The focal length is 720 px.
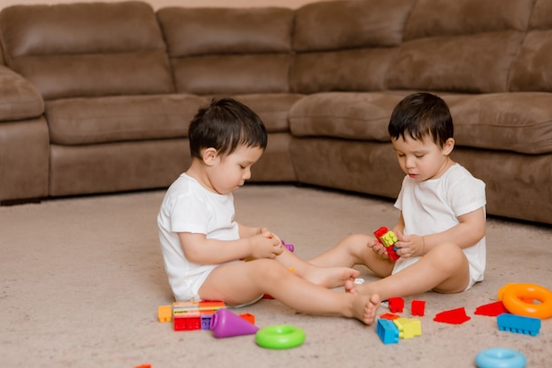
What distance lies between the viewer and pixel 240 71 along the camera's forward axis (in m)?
4.57

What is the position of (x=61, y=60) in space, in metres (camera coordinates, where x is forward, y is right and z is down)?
(4.23, -1.26, -0.73)

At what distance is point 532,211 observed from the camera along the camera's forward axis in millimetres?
2760

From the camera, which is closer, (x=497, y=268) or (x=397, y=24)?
(x=497, y=268)

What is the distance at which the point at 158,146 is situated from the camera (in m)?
3.88

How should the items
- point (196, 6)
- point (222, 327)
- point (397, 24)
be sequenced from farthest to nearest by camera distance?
point (196, 6) → point (397, 24) → point (222, 327)

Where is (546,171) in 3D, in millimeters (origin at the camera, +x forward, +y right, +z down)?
(2678, 1007, -45)

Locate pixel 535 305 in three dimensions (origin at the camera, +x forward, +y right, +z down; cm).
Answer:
(174, 63, 30)

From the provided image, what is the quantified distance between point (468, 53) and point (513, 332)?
7.53ft

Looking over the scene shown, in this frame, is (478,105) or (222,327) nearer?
(222,327)

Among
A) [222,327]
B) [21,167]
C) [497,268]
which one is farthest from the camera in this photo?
[21,167]

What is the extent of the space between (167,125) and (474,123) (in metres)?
1.67

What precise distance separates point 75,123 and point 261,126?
205 centimetres

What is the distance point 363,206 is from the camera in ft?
11.0

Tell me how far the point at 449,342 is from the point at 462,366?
137 mm

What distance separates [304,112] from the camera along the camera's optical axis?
3.82 metres

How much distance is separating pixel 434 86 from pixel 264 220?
1.32 meters

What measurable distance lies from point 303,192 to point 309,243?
1.26 metres

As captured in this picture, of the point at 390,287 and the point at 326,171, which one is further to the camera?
the point at 326,171

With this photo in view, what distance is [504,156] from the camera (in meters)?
2.85

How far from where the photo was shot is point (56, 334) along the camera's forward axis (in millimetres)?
1706

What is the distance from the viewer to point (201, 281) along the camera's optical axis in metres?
1.85

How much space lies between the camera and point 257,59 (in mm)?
4653
